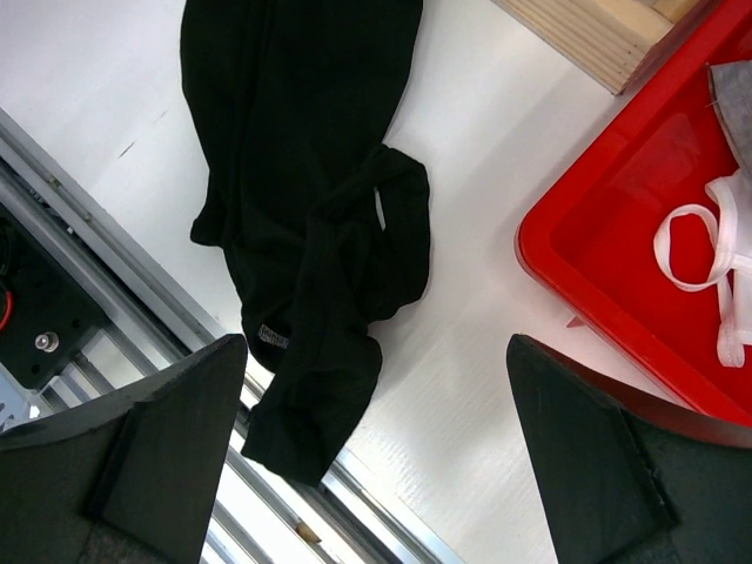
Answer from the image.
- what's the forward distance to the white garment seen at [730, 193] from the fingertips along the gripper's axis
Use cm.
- 12.5 centimeters.
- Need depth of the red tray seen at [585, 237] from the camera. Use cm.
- 27.9 centimeters.
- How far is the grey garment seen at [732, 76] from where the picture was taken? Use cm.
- 27.7 centimeters.
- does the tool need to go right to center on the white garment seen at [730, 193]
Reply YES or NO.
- YES.
